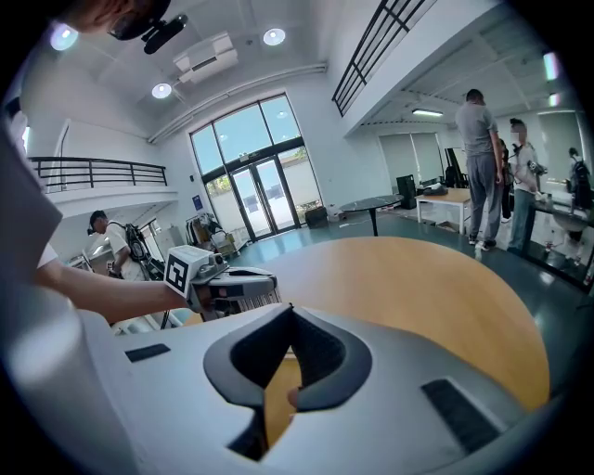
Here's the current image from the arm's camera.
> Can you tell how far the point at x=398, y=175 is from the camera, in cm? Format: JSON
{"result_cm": 338.5}
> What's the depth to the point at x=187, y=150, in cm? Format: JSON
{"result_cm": 303.7}
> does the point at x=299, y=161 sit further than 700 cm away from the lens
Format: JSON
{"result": false}
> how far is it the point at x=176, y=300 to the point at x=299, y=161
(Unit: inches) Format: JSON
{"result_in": 156.9}
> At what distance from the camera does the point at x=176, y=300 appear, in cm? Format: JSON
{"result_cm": 19.9}
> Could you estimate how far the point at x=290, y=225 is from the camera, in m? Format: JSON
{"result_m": 4.030}
